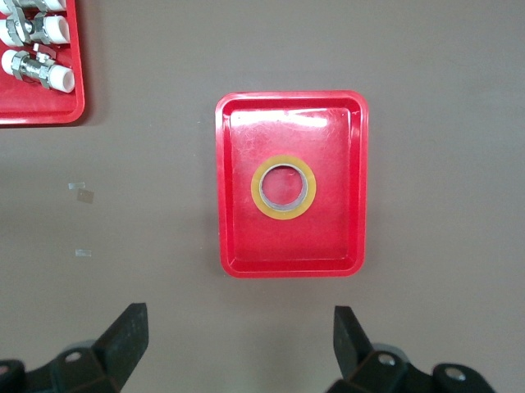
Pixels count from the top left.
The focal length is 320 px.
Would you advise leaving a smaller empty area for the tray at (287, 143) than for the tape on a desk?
no
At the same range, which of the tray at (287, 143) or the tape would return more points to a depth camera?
the tray
